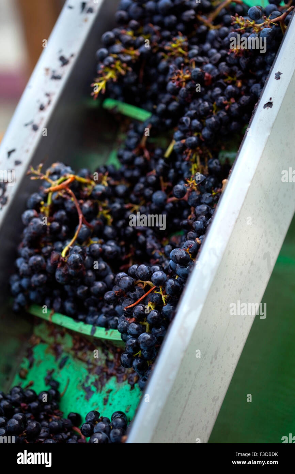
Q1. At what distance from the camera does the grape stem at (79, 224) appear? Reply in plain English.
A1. The grape stem at (79, 224) sits about 56.8 cm away.

